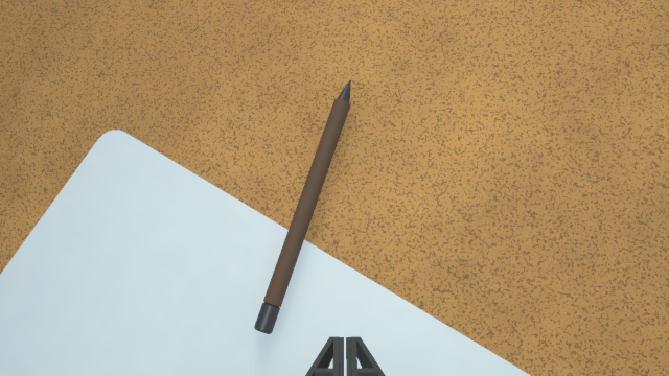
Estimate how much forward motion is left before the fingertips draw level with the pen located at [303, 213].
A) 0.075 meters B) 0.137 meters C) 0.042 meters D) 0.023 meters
B

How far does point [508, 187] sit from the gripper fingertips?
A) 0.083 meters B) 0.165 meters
B

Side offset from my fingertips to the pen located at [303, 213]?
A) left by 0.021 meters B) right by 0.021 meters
A

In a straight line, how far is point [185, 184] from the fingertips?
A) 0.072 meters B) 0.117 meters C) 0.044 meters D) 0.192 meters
D

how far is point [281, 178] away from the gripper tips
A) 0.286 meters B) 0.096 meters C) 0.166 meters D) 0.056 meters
C

